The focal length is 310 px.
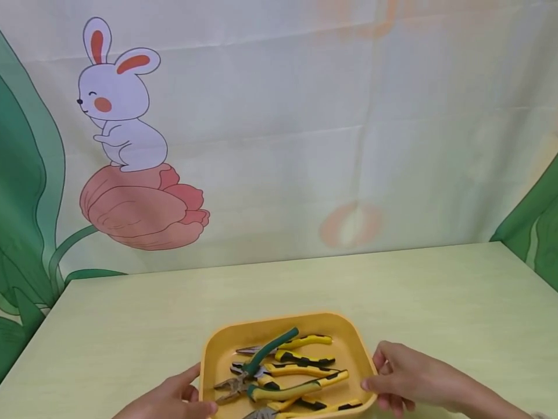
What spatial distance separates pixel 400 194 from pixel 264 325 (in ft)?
1.314

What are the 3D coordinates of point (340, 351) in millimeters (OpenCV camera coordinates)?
(101, 259, 516)

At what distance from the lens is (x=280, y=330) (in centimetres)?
53.3

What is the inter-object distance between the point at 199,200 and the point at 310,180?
0.216m

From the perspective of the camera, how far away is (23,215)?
22.53 inches

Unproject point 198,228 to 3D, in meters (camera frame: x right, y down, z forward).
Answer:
(-0.166, 0.045, 0.635)

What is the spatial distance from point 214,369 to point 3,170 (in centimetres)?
51.3

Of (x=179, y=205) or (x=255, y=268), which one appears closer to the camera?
(x=179, y=205)

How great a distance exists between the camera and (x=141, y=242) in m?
0.646

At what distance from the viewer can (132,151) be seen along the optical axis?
51.0 cm

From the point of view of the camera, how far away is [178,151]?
0.523 meters

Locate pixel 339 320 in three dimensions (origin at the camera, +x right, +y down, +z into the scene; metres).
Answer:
(0.098, 0.203, 0.514)

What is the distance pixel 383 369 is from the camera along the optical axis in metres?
0.431

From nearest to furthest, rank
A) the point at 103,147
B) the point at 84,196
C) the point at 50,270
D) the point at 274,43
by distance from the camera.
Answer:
the point at 274,43 → the point at 103,147 → the point at 84,196 → the point at 50,270

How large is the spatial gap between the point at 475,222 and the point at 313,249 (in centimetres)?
36.9

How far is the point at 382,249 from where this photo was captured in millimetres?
754

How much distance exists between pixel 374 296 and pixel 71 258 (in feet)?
2.141

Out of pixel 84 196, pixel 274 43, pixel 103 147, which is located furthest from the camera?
pixel 84 196

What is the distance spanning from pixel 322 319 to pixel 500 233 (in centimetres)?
49.8

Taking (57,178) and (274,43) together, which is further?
(57,178)

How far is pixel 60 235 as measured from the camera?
2.041 feet

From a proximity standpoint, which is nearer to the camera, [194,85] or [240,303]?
[194,85]

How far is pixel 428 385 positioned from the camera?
1.137ft
